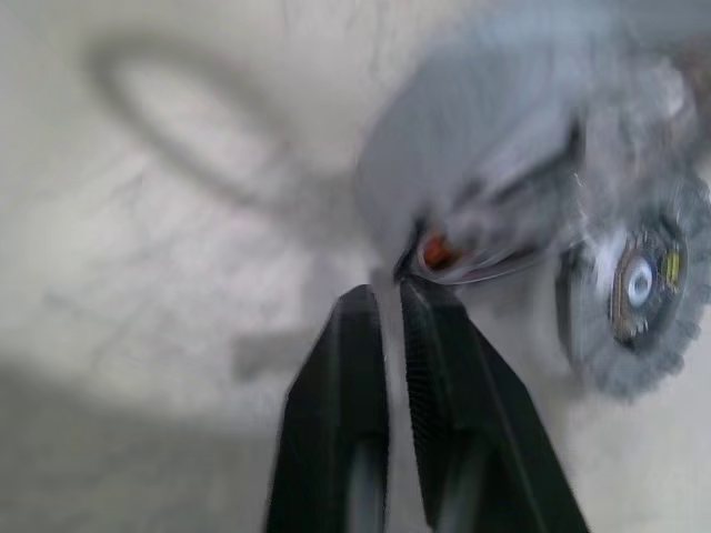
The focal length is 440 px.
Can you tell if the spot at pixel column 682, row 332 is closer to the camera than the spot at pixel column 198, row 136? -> Nope
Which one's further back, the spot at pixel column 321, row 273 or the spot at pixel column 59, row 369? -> The spot at pixel column 321, row 273
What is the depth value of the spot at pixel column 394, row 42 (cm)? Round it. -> ~12 cm
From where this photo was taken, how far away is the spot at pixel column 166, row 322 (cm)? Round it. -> ~11 cm
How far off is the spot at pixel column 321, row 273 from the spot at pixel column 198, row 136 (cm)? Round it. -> ~5 cm
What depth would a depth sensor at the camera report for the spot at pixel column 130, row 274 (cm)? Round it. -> ~10 cm
